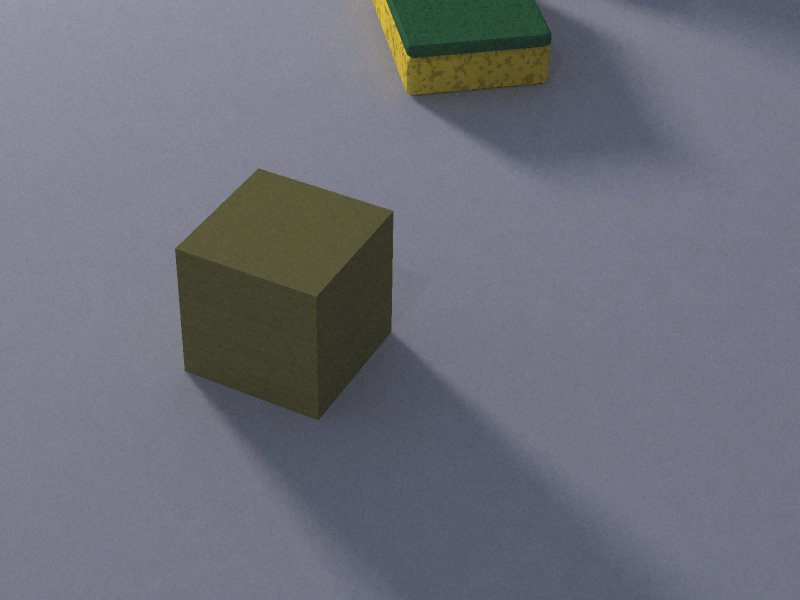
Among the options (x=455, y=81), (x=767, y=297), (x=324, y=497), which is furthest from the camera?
(x=455, y=81)

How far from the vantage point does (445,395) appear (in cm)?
61.3

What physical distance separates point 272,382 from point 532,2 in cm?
26.0

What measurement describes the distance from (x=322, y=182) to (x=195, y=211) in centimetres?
5.4

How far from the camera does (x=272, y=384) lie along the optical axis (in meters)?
0.603

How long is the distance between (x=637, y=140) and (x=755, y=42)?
104mm

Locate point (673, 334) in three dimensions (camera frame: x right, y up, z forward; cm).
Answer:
(10.0, -1.3, 64.1)

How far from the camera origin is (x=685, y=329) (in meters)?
0.644

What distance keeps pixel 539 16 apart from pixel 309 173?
133mm

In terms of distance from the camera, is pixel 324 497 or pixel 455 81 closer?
pixel 324 497

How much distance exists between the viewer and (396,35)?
2.535ft

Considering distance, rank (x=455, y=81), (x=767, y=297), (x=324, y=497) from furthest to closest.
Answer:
(x=455, y=81) → (x=767, y=297) → (x=324, y=497)

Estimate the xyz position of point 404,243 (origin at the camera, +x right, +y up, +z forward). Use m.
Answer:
(0.002, 0.022, 0.682)

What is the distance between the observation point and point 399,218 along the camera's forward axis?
0.695 meters

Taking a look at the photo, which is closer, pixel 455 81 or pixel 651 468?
pixel 651 468

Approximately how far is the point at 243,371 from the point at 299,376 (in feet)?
0.077

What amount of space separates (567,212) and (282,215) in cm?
14.4

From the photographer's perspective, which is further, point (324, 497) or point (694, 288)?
point (694, 288)

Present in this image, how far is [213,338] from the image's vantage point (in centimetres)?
60.4

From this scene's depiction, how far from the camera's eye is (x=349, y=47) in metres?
0.797

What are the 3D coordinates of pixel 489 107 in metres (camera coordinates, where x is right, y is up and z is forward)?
(0.039, 0.083, 0.759)

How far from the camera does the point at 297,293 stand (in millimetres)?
572

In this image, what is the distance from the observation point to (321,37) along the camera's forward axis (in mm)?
804
